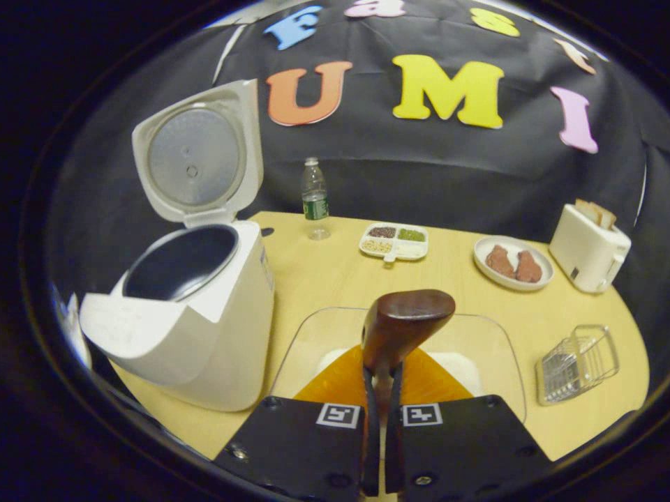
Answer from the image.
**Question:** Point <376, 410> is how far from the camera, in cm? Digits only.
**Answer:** 6.7

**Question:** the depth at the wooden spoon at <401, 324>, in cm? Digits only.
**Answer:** 6.9

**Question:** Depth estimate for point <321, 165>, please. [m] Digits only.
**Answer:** 0.763

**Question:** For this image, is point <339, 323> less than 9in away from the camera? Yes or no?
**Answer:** No

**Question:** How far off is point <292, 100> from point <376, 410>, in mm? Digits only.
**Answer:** 944

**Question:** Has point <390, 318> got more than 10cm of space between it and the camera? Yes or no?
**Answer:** No

